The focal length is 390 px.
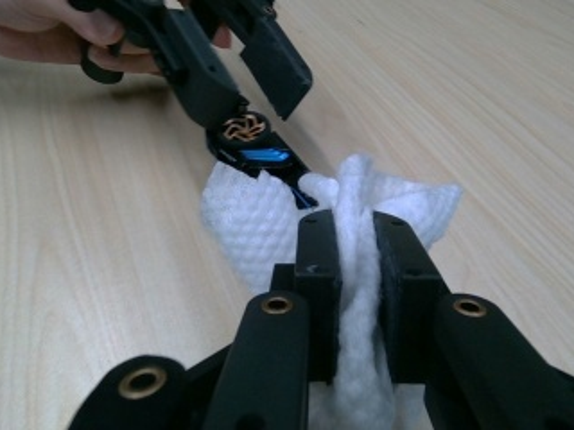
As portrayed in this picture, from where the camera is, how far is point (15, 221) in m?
0.21

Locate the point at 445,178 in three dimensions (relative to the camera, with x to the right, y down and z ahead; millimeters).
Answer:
(96, -22, 229)

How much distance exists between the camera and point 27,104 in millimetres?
270

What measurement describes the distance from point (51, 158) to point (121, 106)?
0.189 ft

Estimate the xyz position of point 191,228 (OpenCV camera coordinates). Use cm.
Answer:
(-4.9, 0.7, 20.6)

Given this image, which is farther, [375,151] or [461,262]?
[375,151]

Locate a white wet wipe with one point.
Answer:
[246,223]

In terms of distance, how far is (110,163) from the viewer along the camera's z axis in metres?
0.23

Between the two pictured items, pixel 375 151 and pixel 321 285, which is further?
pixel 375 151

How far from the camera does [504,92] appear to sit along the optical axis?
287 millimetres

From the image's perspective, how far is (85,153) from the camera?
9.48 inches

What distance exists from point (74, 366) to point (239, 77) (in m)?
0.21

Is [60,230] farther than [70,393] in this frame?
Yes

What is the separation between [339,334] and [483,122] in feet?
0.79

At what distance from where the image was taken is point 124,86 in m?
0.28

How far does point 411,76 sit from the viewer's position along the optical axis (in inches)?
11.72

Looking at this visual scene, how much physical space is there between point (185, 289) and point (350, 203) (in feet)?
0.39

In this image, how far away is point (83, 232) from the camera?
0.20m
